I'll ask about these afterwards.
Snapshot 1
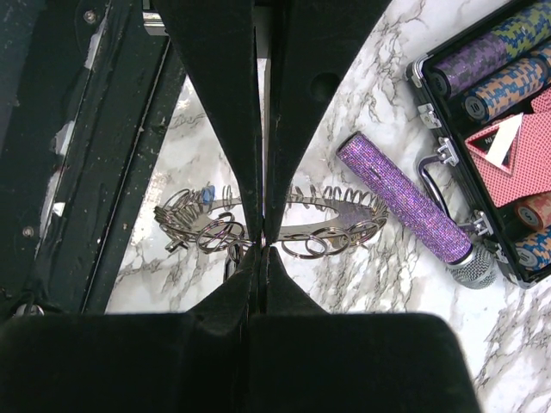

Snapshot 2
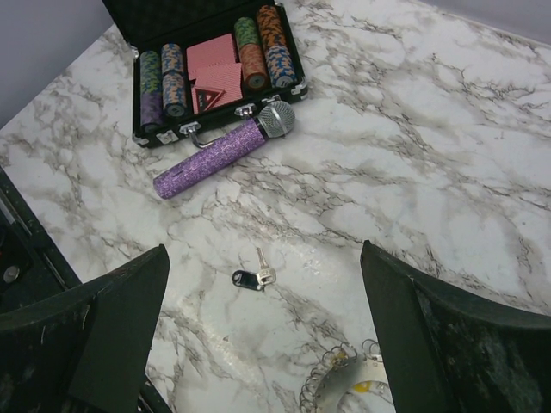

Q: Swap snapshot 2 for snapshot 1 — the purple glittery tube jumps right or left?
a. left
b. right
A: b.
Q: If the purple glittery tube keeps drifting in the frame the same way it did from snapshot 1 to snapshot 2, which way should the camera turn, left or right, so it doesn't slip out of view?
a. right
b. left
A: b.
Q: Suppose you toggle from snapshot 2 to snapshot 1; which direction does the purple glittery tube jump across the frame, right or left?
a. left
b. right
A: b.
